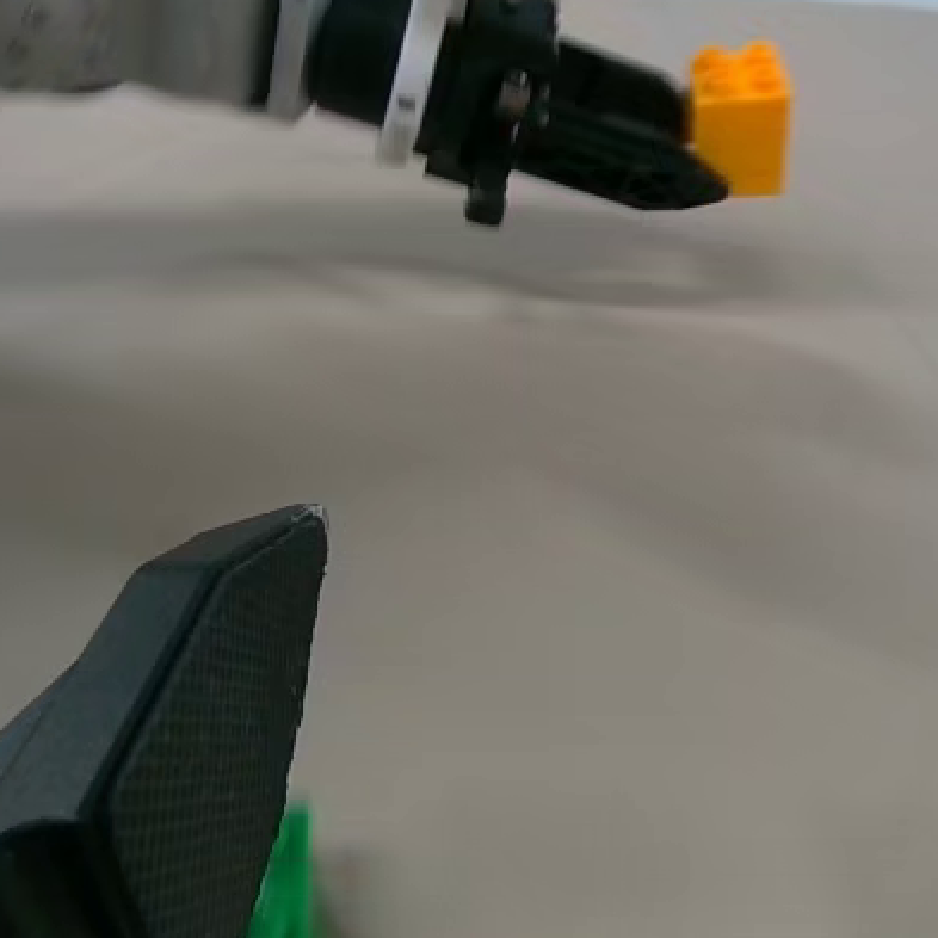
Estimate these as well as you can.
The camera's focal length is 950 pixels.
Width across the held cube, please. I need it in m. No need to be exact. Format: JSON -> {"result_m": 0.04}
What is the true length of the held cube, not its size in pixels (m)? No need to be exact. Format: JSON -> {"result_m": 0.05}
Tell me the distance from the viewpoint to the held cube. I need it in m. No need to be exact. Format: JSON -> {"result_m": 0.33}
